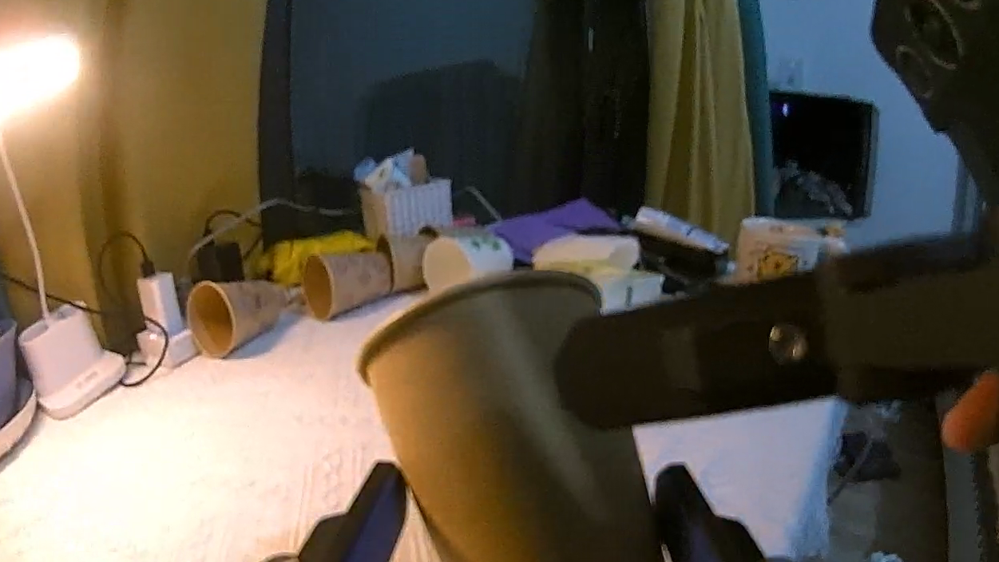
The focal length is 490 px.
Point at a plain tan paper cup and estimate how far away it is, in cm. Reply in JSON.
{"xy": [533, 500], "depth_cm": 9.4}
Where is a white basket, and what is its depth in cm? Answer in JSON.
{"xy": [400, 211], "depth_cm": 56.4}
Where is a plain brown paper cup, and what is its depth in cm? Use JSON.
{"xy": [227, 316], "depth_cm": 41.8}
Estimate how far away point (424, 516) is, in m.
0.107
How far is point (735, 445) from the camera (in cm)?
28.6
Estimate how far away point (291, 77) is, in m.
0.524
